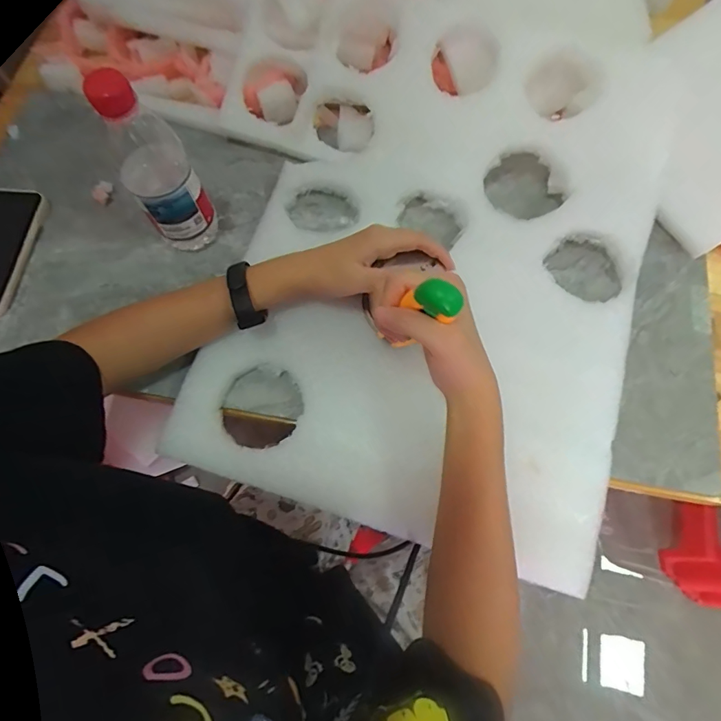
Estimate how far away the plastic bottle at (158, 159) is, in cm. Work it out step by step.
Edge pixels: (104, 67), (195, 250)
Physical size ≈ 18.7 cm
Size in pixels = √((195 − 104)² + (250 − 67)²) = 204 px
Focal length ≈ 460 px
Distance from the camera = focal length × physical size ÷ size in pixels = 460 × 18.7 ÷ 204 = 42.2 cm
